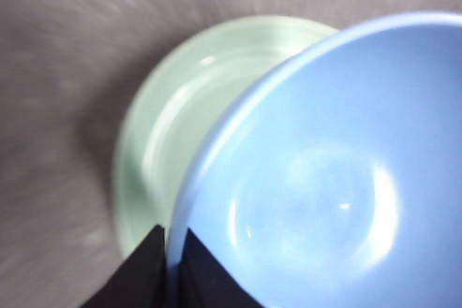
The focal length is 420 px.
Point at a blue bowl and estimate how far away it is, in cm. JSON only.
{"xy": [321, 191], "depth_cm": 16.3}
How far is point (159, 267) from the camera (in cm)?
9.7
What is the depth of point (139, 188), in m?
0.230
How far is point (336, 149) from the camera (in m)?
0.159
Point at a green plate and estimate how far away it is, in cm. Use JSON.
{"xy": [197, 80], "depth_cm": 25.5}
